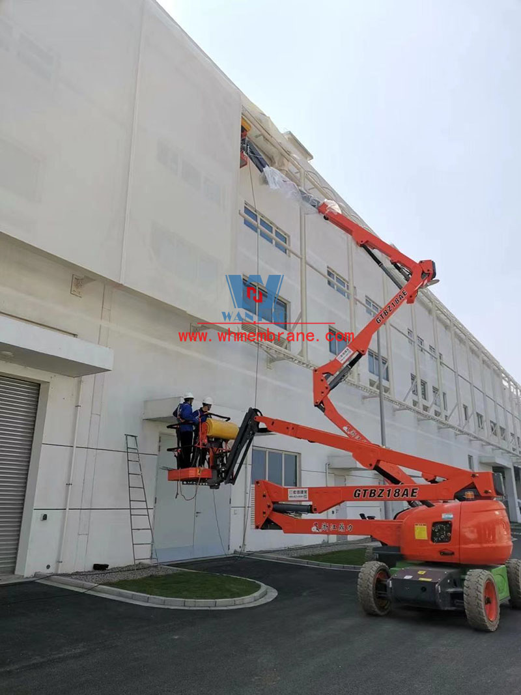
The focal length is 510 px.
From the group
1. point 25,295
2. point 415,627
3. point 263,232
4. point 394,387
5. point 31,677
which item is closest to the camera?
point 31,677

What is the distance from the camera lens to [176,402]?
43.4 feet

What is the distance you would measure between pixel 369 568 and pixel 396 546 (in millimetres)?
1225

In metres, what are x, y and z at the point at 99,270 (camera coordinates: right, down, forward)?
(-3.74, -1.79, 11.99)

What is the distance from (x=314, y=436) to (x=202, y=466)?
268 cm

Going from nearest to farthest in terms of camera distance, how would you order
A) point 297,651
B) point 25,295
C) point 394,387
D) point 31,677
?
point 31,677 < point 297,651 < point 25,295 < point 394,387

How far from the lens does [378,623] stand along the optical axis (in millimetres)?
8109

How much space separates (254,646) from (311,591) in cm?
443

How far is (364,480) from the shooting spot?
2422 centimetres

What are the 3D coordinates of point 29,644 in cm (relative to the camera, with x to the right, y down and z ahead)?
(-287, 370, 641)

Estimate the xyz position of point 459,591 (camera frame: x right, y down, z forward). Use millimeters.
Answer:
(3105, 3812, 8031)

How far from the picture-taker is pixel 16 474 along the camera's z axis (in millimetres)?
11352

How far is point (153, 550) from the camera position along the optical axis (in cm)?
1391

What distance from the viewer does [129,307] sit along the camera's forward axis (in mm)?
14055

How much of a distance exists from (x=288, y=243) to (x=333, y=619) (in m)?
16.3

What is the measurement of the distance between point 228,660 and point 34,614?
3510 millimetres

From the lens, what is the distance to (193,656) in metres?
6.22

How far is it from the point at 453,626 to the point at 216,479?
5303 mm

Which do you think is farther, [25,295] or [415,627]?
[25,295]

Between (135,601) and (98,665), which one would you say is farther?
(135,601)

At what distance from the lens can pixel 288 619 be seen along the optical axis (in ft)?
27.5

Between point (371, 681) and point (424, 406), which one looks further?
point (424, 406)

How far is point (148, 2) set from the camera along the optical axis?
14.6 m
